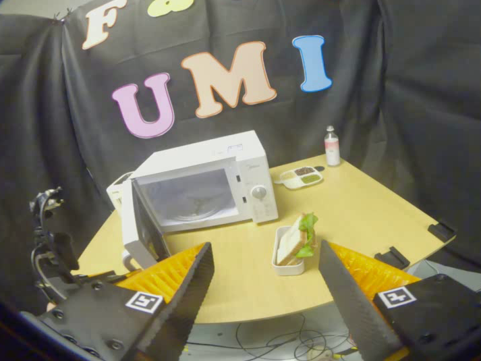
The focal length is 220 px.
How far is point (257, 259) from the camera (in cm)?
49.5
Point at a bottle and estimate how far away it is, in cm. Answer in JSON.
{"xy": [331, 146], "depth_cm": 87.1}
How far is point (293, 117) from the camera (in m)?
0.95
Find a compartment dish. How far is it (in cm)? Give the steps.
Pixel: (303, 177)
Edge pixels: (280, 182), (321, 172)
Span in pixels = √((321 − 280)² + (182 − 172)²) = 42 px
True span ≈ 17.4 cm
Depth = focal length × true span / span in pixels = 220 × 17.4 / 42 = 91.1 cm
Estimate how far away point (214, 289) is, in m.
0.41
